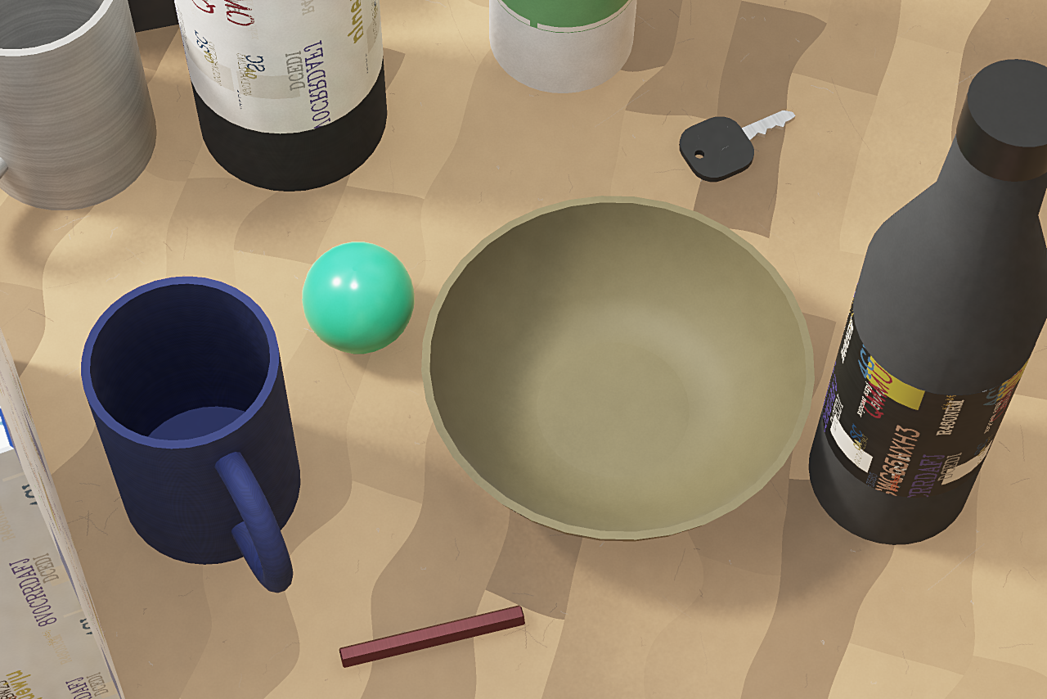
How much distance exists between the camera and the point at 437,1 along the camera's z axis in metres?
0.910

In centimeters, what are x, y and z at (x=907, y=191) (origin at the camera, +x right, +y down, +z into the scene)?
(15.3, -6.3, 86.6)

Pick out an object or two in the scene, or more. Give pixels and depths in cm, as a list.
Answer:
- bowl [617, 367]: 82.0 cm
- ball [357, 297]: 79.3 cm

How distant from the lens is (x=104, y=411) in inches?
27.92

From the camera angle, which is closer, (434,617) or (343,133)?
(434,617)

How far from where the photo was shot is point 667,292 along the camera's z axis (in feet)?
2.710

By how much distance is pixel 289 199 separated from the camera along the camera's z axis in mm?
861

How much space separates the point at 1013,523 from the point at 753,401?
0.343ft

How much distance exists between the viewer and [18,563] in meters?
0.601

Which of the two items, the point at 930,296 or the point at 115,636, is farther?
the point at 115,636

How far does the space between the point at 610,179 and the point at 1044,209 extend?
6.80 inches

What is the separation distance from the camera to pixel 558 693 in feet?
2.496

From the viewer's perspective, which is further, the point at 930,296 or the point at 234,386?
the point at 234,386

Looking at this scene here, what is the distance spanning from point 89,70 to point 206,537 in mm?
176

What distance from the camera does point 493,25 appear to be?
88.0 centimetres

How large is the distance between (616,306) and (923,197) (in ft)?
0.631

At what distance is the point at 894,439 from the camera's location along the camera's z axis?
2.373 feet

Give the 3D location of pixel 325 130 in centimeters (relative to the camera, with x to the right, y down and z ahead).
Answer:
(-7.6, -8.4, 83.3)
